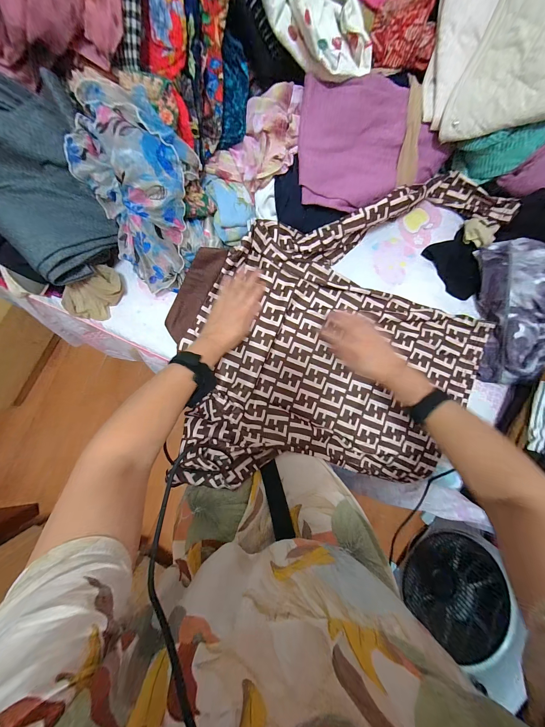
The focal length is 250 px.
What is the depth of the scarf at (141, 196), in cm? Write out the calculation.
Edge pixels: (73, 74), (188, 265)
Physical size ≈ 38.2 cm
Size in pixels = √((188 - 73)² + (265 - 74)²) = 223 px
Depth = focal length · physical size / size in pixels = 250 · 38.2 / 223 = 42.8 cm
